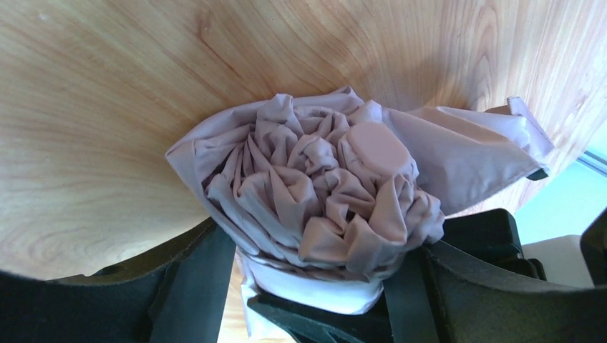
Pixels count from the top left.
**Question:** Which is farther away in this picture, pixel (46, 19) or pixel (80, 200)?
**Answer:** pixel (80, 200)

**Question:** What's the camera depth reading for pixel (162, 202)?
**Answer:** ~12.6 centimeters

**Question:** Tell me how far into the scene pixel (168, 118) sits, measured from the camera.
**Answer:** ~10.5 centimeters

**Question:** In this image, which is closer: pixel (21, 207) or pixel (146, 327)?
**Answer:** pixel (146, 327)

**Question:** Along the viewing direction, how far away is pixel (172, 249)?
**Answer:** ~9.0 centimeters

**Question:** If I drew a straight line from pixel (168, 118) to pixel (80, 200), how long would it be?
**Answer:** ~4.2 centimeters

